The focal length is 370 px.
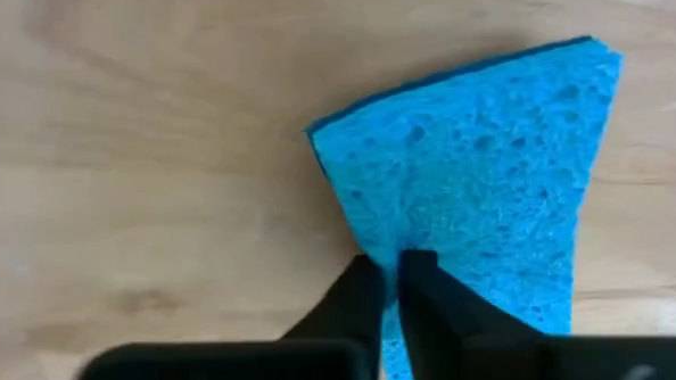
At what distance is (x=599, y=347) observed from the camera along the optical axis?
0.034m

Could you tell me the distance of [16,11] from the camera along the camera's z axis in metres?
0.059

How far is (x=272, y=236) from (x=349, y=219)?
0.018m

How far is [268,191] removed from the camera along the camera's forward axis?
0.258 ft

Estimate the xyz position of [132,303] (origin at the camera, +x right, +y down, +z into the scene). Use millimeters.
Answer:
(-49, 27, 89)

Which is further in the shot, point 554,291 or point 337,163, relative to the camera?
point 554,291

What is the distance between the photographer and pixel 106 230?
0.260ft

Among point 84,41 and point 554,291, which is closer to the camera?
point 84,41

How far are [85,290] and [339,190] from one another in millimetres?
63

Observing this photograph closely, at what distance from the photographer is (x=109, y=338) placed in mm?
95

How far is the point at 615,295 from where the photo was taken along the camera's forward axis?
10.7cm

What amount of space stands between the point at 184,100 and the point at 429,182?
0.055 metres

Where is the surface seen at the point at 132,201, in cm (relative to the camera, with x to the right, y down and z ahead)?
(-4.2, 0.2, 7.7)

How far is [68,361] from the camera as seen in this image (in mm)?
96

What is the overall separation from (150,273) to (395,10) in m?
0.076

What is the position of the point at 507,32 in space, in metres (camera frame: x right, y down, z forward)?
(0.032, -0.029, 0.068)

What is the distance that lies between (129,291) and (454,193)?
0.265 ft

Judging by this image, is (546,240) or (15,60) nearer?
(15,60)

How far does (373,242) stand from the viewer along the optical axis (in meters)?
0.090

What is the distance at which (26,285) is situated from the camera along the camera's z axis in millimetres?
84

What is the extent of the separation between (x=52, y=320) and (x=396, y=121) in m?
0.093
